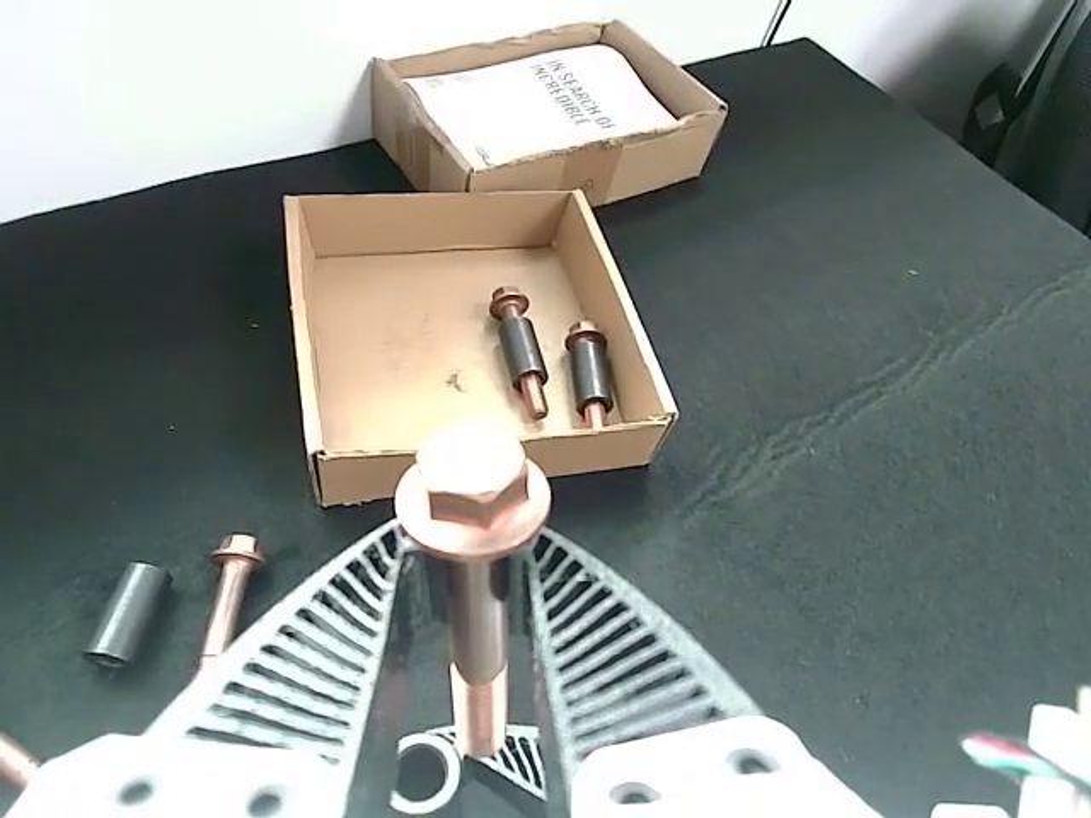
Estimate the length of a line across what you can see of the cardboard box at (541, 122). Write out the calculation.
Real size ≈ 20.3 cm
Endpoints: (386, 150), (710, 92)
Size in pixels = √((710 − 386)² + (150 − 92)²) = 329 px
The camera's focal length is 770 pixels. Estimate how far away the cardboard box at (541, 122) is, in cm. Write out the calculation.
Depth = focal length × real size / size in pixels = 770 × 20.3 / 329 = 47.5 cm
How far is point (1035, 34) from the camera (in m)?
0.898
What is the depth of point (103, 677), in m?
0.260
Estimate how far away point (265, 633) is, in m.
0.093
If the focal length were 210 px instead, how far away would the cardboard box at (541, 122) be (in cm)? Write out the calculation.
Depth = focal length × real size / size in pixels = 210 × 20.3 / 329 = 13.0 cm
